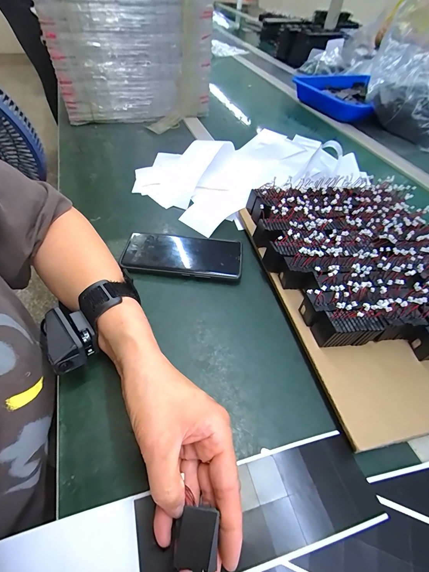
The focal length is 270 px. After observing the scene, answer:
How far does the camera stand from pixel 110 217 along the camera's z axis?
17.02 inches

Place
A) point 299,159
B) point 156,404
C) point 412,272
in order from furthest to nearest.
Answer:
point 299,159, point 412,272, point 156,404

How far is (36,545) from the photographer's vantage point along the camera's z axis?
18.4 cm

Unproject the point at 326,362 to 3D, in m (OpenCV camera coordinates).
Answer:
(0.115, 0.080, 0.280)

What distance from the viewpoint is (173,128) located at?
673 mm

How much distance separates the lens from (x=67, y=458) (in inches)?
8.61

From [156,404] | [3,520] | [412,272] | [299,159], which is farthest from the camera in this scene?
[299,159]

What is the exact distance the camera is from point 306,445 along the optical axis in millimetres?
233

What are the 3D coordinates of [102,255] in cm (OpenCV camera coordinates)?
(-12.4, -3.4, 29.4)

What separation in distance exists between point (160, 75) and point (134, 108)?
9.3cm

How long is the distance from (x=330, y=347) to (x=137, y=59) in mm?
702

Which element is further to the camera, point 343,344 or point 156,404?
point 343,344

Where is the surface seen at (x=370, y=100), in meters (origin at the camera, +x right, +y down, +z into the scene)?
(0.404, -0.481, 0.733)

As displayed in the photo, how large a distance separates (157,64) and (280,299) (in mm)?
618

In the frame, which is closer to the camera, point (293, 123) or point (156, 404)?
point (156, 404)

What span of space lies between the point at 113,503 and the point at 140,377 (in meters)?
0.103

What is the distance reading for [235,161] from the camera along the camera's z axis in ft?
1.840

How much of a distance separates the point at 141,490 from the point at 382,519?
0.189 m

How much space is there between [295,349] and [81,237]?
0.893 ft

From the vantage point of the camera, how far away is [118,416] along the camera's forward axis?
0.245 meters

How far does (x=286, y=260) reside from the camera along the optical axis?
332mm

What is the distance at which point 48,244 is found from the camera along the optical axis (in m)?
0.287

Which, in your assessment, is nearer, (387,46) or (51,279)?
(51,279)
